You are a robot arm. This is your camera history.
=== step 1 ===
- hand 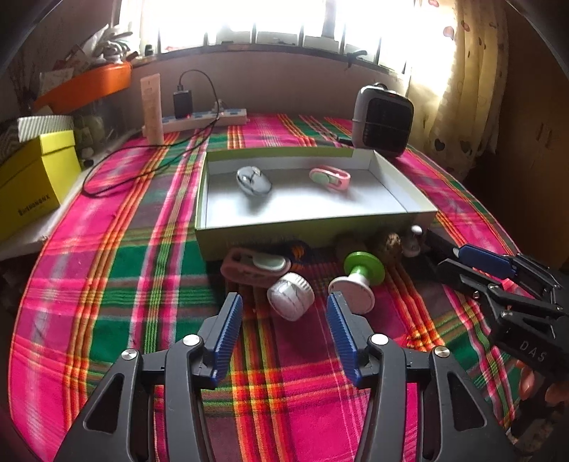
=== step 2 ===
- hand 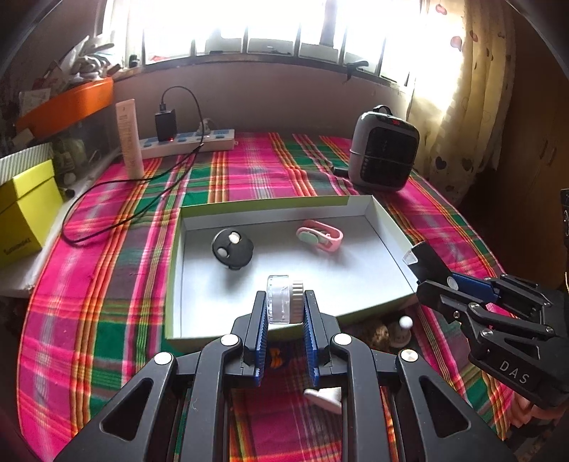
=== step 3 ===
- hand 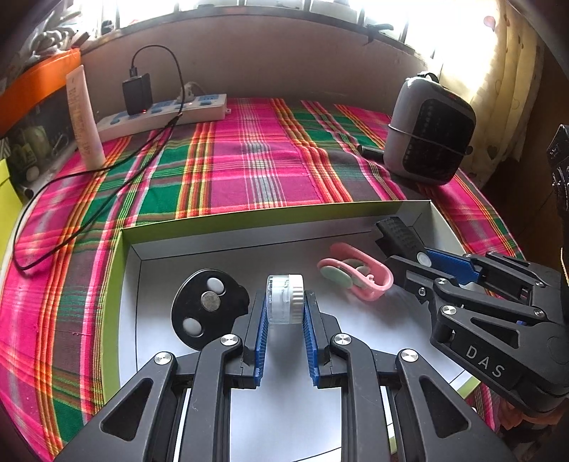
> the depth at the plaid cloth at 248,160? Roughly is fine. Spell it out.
Twenty-two centimetres.
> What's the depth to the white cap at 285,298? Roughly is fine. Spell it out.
Ten centimetres.
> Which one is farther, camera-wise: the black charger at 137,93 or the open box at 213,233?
The black charger.
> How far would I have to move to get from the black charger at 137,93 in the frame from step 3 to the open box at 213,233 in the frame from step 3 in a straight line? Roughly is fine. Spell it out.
Thirty-one centimetres.
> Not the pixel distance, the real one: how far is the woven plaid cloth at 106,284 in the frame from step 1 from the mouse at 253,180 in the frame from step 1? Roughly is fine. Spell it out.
Eighteen centimetres.
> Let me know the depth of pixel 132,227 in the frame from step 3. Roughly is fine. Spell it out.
Eleven centimetres.
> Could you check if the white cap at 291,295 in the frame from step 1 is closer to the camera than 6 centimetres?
No.
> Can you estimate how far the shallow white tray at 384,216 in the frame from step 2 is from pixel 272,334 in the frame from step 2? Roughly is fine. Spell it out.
Twenty centimetres.
